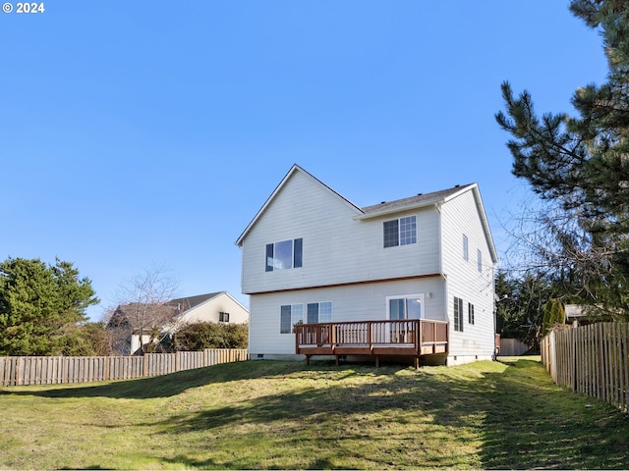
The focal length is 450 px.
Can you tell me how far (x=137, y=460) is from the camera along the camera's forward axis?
778 centimetres

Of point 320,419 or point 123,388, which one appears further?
point 123,388

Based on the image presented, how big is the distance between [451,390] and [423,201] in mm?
7528

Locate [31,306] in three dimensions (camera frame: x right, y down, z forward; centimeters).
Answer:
(-1333, 336, 2144)

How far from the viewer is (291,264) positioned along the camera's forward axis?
69.5ft

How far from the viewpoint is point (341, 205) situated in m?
19.9

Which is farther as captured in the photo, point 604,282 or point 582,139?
point 604,282

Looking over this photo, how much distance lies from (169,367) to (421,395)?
60.1 ft

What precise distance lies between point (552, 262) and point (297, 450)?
253 inches

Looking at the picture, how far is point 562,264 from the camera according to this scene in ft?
31.2

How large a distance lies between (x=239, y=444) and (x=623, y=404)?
6.96 metres

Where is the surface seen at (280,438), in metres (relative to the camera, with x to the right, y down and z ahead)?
(-0.65, 3.90, 8.73)

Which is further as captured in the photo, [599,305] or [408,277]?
[408,277]

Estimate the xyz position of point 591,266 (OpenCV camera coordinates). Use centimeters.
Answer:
(586, 66, 963)

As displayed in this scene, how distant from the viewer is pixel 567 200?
835 cm

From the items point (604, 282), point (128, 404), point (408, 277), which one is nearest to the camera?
point (604, 282)

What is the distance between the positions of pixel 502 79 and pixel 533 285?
4.80 metres

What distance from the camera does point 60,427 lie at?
11.2 metres

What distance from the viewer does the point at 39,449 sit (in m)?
8.65

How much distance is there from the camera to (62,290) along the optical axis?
2295 centimetres

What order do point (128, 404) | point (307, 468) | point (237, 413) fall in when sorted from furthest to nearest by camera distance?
1. point (128, 404)
2. point (237, 413)
3. point (307, 468)

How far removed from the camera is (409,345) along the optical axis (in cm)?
1514

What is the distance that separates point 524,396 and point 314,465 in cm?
742
